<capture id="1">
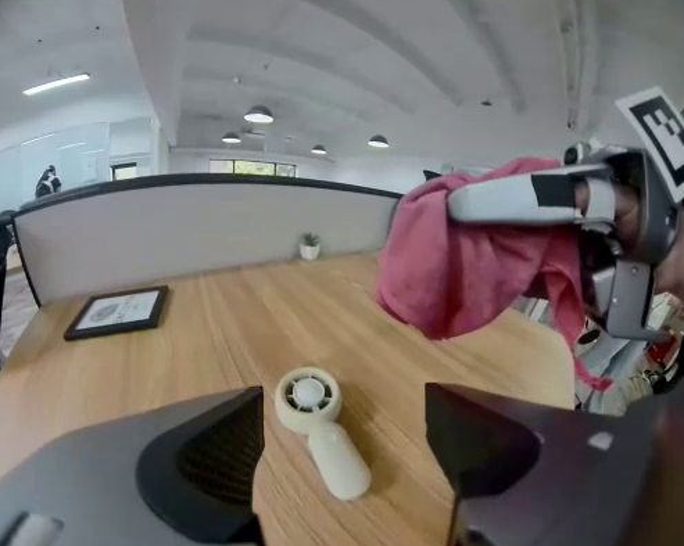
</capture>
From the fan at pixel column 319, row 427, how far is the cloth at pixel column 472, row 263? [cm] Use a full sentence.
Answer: The distance of the fan at pixel column 319, row 427 from the cloth at pixel column 472, row 263 is about 20.3 centimeters.
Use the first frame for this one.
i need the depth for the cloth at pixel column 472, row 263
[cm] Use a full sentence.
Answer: The distance between the camera and the cloth at pixel column 472, row 263 comes out to 11.7 centimeters.
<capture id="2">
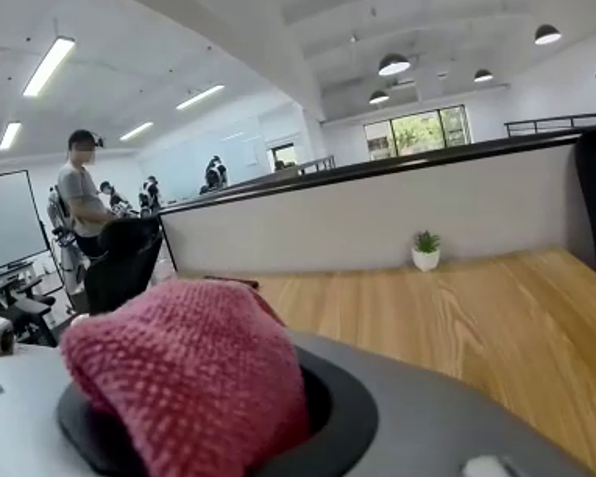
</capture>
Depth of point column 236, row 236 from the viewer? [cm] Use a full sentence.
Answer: From the lens, point column 236, row 236 is about 72.7 centimeters away.
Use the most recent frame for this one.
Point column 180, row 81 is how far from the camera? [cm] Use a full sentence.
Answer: Seen from the camera, point column 180, row 81 lies at a depth of 428.2 centimeters.
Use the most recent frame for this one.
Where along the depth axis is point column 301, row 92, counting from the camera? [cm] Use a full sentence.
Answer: The image puts point column 301, row 92 at a depth of 393.2 centimeters.
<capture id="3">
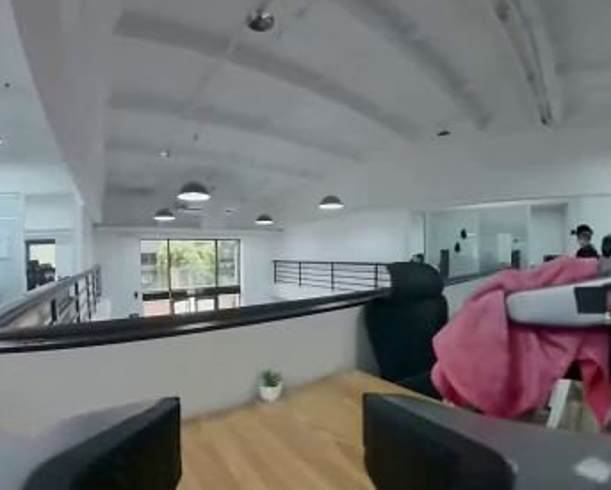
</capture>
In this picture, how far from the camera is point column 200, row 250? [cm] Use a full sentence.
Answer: The camera is separated from point column 200, row 250 by 697.2 centimeters.
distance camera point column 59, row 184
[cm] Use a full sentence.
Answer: The z-distance from the camera to point column 59, row 184 is 370.8 centimeters.
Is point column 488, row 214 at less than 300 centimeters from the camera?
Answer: No.
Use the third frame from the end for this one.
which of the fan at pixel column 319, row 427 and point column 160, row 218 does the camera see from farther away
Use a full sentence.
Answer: For the fan at pixel column 319, row 427 versus point column 160, row 218, the deeper object is point column 160, row 218.
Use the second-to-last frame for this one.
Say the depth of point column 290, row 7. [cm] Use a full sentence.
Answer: Along the camera's viewing axis, point column 290, row 7 is 282.0 centimeters out.
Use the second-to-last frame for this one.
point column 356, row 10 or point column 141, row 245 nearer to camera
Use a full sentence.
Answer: Between point column 356, row 10 and point column 141, row 245, the lens is nearest to point column 141, row 245.
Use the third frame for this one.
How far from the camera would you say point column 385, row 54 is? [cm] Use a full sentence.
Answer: Point column 385, row 54 sits 316.8 centimeters from the camera.
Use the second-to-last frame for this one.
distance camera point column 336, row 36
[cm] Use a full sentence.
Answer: Point column 336, row 36 is at a depth of 399.2 centimeters.
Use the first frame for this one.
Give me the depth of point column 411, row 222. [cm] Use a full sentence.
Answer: Point column 411, row 222 sits 12.8 centimeters from the camera.
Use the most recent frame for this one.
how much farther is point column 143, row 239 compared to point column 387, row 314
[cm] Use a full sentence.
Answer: The range offset of point column 143, row 239 beyond point column 387, row 314 is 527.1 centimeters.
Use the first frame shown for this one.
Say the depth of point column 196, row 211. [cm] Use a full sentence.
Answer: The distance between the lens and point column 196, row 211 is 48.0 centimeters.
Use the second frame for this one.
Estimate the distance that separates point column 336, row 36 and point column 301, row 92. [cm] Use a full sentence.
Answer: Point column 336, row 36 and point column 301, row 92 sit about 164.7 centimeters from each other.
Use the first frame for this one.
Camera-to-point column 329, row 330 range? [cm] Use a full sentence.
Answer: The image puts point column 329, row 330 at a depth of 37.3 centimeters.
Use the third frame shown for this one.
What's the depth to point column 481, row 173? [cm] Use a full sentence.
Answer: The estimated depth of point column 481, row 173 from the camera is 484.2 centimeters.
